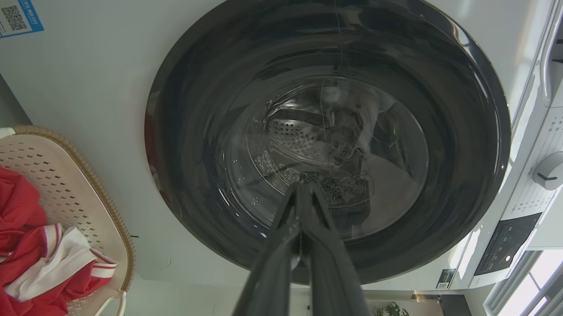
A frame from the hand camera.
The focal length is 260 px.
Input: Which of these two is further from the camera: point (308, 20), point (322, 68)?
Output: It's point (322, 68).
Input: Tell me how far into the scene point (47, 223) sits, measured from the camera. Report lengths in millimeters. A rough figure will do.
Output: Depth: 405 millimetres.
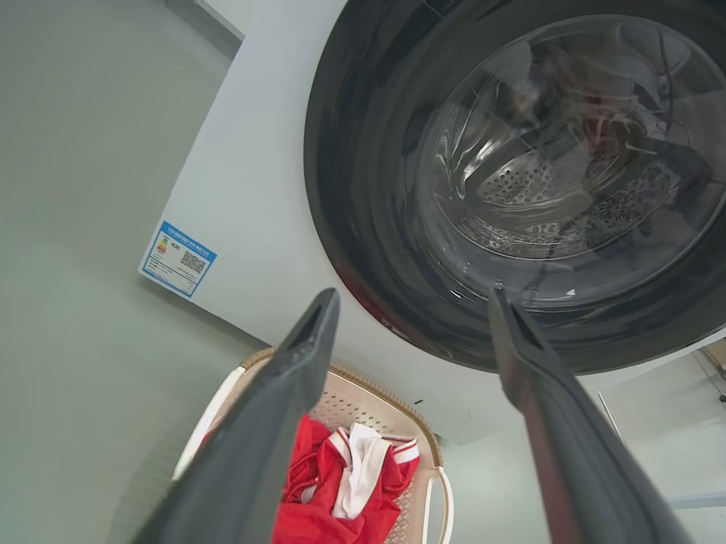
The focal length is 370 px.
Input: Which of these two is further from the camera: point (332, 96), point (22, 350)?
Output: It's point (22, 350).
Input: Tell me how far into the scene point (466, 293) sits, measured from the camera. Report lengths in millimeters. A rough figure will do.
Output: Depth: 417 millimetres.
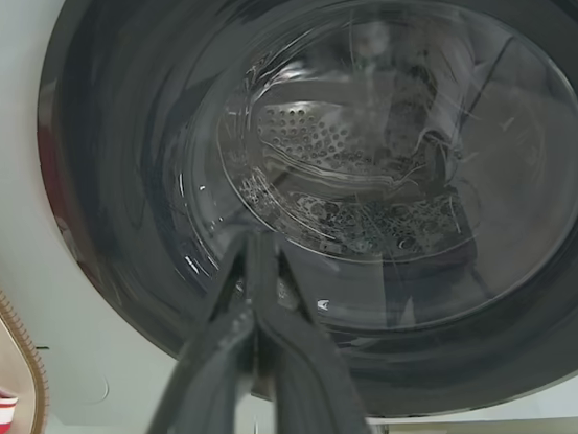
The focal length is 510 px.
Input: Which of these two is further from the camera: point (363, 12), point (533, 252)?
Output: It's point (533, 252).
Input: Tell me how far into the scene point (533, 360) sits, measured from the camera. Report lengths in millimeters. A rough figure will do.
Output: Depth: 457 millimetres.
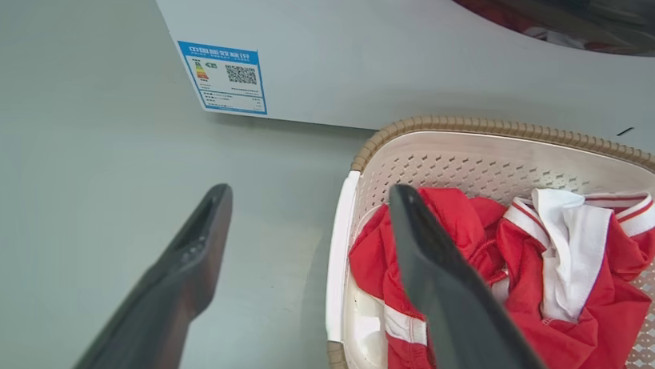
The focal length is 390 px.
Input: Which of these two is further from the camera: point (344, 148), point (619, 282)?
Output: It's point (344, 148).
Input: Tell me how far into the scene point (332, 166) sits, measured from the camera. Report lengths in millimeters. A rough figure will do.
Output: Depth: 460 millimetres.
